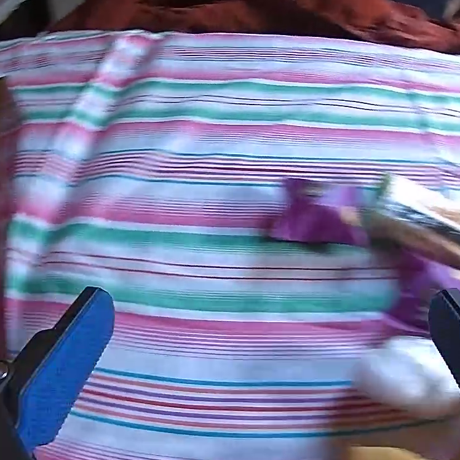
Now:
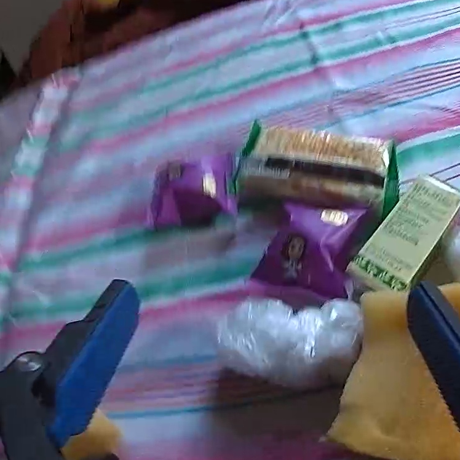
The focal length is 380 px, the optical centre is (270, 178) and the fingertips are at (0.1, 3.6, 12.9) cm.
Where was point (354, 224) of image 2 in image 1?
out of view
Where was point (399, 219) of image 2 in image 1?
out of view
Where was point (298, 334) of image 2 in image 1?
[442, 372]
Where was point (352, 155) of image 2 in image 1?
out of view
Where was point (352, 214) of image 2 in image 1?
out of view
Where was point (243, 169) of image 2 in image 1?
[377, 209]
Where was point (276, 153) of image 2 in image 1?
[406, 203]
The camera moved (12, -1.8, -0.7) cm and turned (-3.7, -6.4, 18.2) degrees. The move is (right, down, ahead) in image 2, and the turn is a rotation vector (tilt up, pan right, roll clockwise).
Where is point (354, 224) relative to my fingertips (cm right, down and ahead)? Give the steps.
Match in image 1: out of view, so can't triangulate
Estimated depth ≈ 20.5 cm
Right of the camera = (x - centre x) × depth / focal length = (354 - 270) × 20.5 / 380 = 4.5 cm
Down from the camera = (y - centre y) × depth / focal length = (224 - 178) × 20.5 / 380 = 2.5 cm
Offset = (right, down, depth) - fingertips = (4.5, 2.5, 20.5) - (0.1, 3.6, 12.9) = (4.4, -1.1, 7.6) cm
Is that point where the fingertips would close? no
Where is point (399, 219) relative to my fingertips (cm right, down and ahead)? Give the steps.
Match in image 1: out of view, so can't triangulate
Estimated depth ≈ 18.9 cm
Right of the camera ≈ 6.7 cm
Down from the camera ≈ 2.2 cm
Offset = (right, down, depth) - fingertips = (6.7, 2.2, 18.9) - (0.1, 3.6, 12.9) = (6.6, -1.4, 6.0) cm
Is that point where the fingertips would close? no
